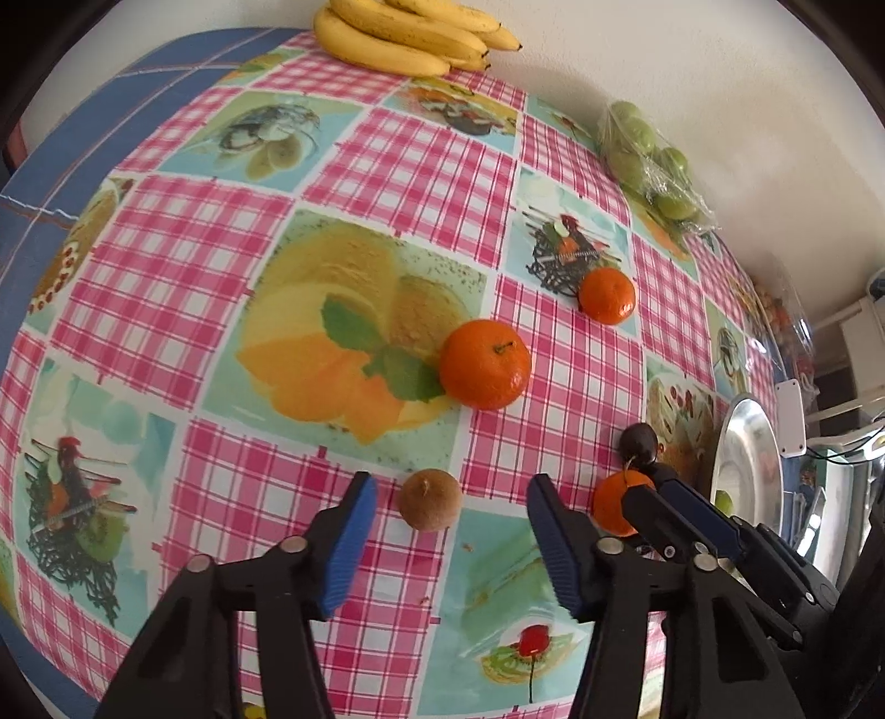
**Question:** Tell me if the tangerine @ x=484, y=358 would slide into a 21mm opening without touching the sides. Answer yes or no.
**Answer:** no

**Question:** Length of the straight line joining the tangerine @ x=484, y=358 and the steel bowl @ x=735, y=450 (mm)? Roughly is fine.
**Answer:** about 309mm

**Question:** To pick up the small brown fruit, how wide is it across (mm)? Roughly is fine.
**Answer:** about 25mm

**Question:** Where along the depth axis is the steel bowl, counting from the camera (mm)? Roughly is fine.
**Answer:** about 248mm

**Question:** From the camera, how far is the tangerine @ x=484, y=358 (mm)? Roughly is fine.
**Answer:** about 132mm

**Question:** What depth does the camera see the small brown fruit at (mm)? Roughly is fine.
**Answer:** about 122mm

